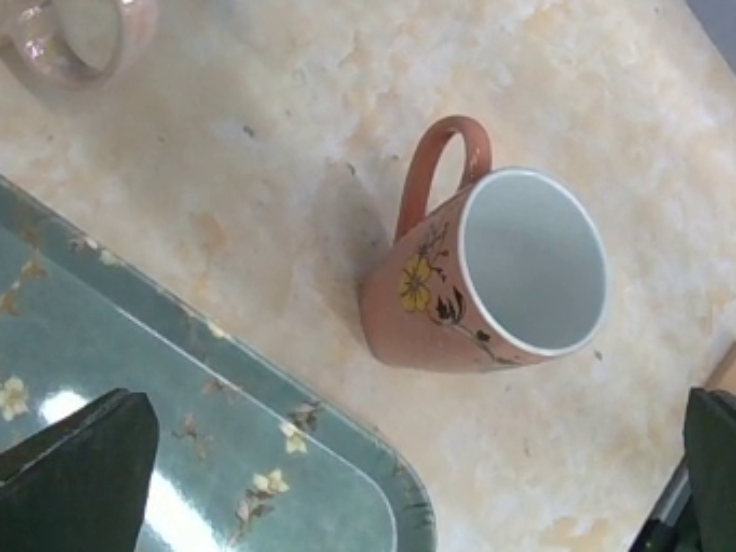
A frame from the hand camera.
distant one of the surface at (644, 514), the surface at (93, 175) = the surface at (644, 514)
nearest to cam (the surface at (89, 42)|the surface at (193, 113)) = the surface at (89, 42)
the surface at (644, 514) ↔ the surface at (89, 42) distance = 0.378 meters
